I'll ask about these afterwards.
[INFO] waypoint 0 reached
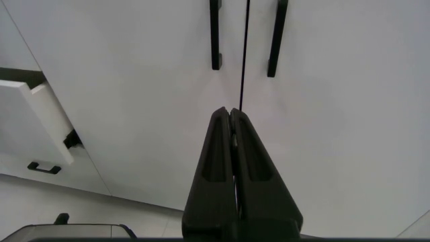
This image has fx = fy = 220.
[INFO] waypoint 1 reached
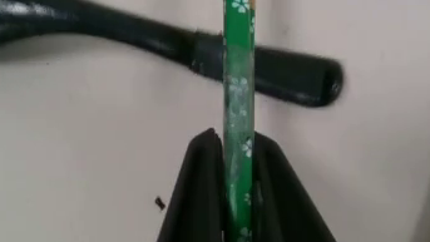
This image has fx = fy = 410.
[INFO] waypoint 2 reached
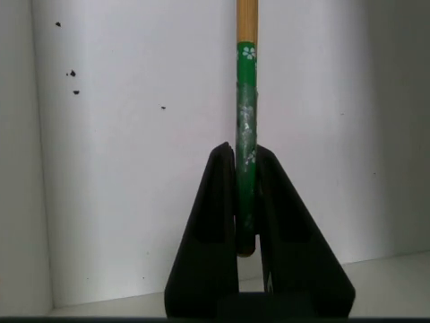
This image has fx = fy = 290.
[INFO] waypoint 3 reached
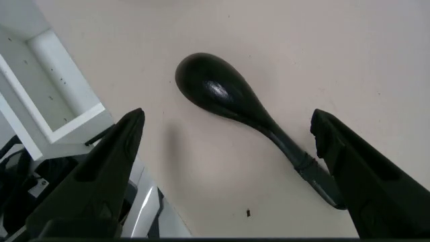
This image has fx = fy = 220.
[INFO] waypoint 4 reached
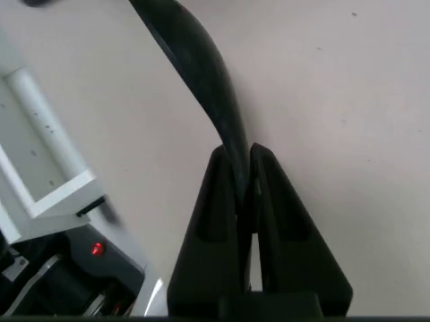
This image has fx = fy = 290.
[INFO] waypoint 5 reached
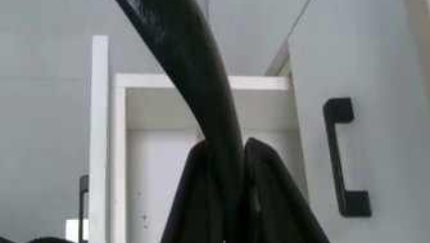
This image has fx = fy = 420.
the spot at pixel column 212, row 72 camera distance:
9.7 centimetres
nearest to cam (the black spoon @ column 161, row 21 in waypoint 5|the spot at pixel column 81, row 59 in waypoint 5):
the black spoon @ column 161, row 21 in waypoint 5
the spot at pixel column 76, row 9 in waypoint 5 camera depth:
109.7 centimetres
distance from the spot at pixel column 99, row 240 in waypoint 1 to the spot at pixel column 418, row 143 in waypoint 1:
12.6 centimetres
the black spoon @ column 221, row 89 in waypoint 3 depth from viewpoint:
15.0 centimetres
